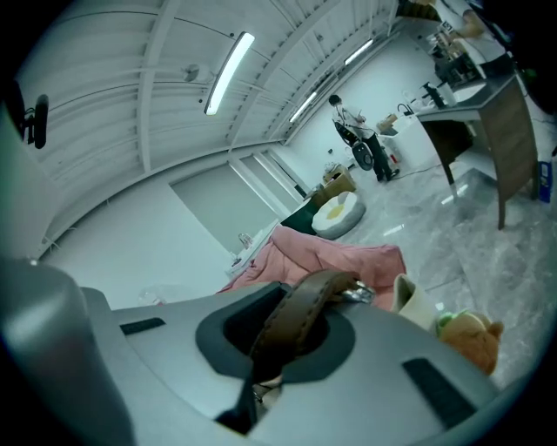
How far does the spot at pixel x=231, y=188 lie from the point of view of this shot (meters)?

2.64 m.

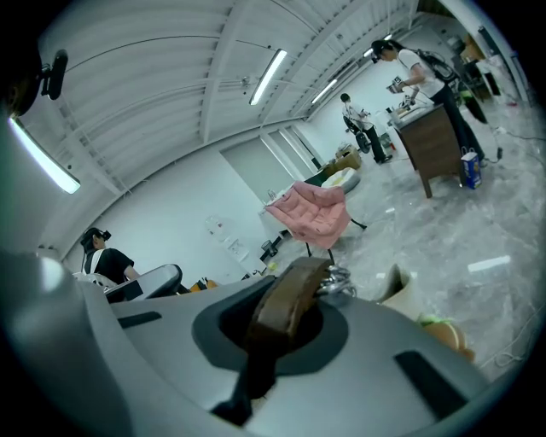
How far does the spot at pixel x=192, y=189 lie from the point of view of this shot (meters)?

2.17 m.

